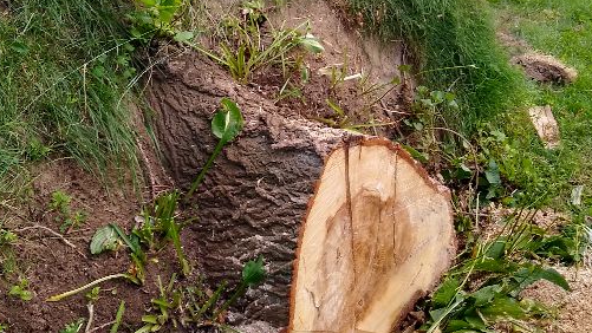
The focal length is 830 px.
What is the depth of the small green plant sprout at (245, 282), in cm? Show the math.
Opposite edges: (199, 319), (263, 260)
Real span ≈ 27.9 cm
Span in the image = √((263 − 199)² + (319 − 260)²) = 87 px
Depth = focal length × real span ÷ span in the image = 830 × 27.9 ÷ 87 = 266.2 cm
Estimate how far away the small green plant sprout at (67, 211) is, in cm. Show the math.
Opposite edges: (58, 190), (76, 230)
Real span ≈ 14.3 cm
Span in the image = √((76 − 58)² + (230 − 190)²) = 44 px
Depth = focal length × real span ÷ span in the image = 830 × 14.3 ÷ 44 = 269.8 cm
